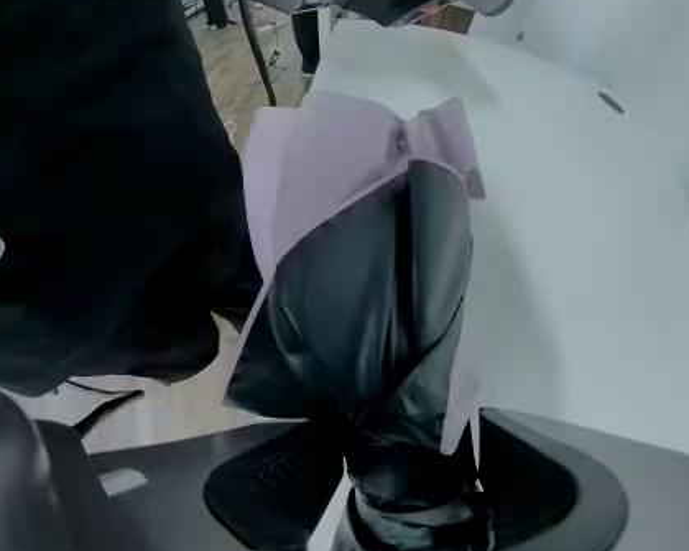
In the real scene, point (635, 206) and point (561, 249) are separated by 16.0 cm, point to point.
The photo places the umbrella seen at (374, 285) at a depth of 8.5 cm.
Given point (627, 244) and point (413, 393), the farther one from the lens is point (627, 244).
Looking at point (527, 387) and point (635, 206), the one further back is point (635, 206).
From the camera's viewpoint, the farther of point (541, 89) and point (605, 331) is point (541, 89).
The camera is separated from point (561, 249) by 13.8 cm.
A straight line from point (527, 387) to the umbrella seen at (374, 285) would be 11.2 cm long.
